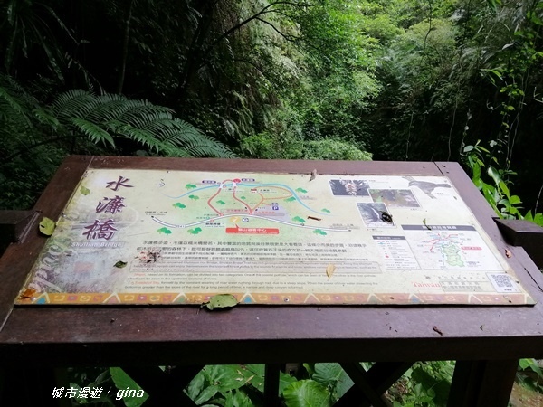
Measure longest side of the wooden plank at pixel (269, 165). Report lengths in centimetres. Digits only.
86

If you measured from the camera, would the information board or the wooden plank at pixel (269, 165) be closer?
information board

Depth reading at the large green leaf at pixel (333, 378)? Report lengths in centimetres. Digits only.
145

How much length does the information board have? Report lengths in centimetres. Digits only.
91

